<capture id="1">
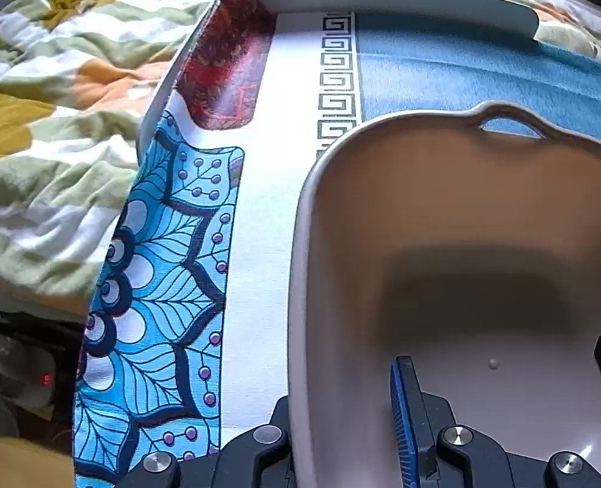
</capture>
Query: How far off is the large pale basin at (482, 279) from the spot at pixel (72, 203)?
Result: ~46.1cm
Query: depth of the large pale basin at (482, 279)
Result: Looks like 14.0cm.
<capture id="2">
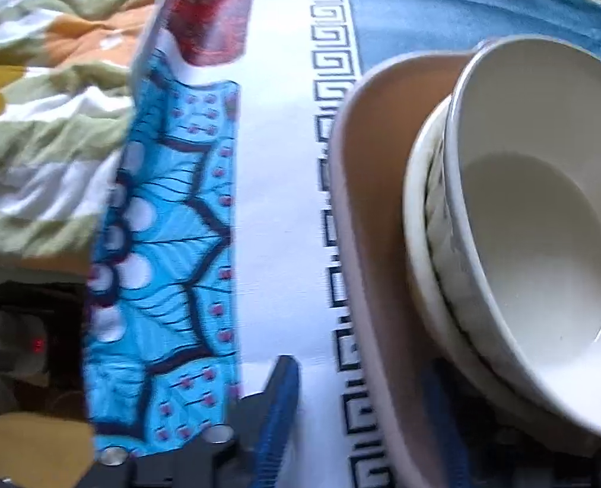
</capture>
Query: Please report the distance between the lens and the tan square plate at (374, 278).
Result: Looks like 8.6cm.
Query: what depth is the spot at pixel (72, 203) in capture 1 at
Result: Looks like 40.2cm.
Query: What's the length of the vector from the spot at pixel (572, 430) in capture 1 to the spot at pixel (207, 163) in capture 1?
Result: Roughly 22.3cm in a straight line.
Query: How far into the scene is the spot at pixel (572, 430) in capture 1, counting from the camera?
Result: The depth is 10.7cm.
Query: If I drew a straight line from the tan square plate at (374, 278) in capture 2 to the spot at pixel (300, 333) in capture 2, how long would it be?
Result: Somewhere around 6.3cm.
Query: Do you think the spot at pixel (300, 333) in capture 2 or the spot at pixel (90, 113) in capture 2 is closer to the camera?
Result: The spot at pixel (300, 333) in capture 2 is nearer the lens.
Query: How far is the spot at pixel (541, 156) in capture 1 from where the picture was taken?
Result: The camera is 11.4cm from the spot at pixel (541, 156) in capture 1.
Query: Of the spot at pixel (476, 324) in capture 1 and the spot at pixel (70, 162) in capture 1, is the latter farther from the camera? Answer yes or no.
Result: yes
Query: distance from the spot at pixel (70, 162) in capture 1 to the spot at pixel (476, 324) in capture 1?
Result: I'd say 51.3cm.
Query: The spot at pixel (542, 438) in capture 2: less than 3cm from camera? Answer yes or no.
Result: no
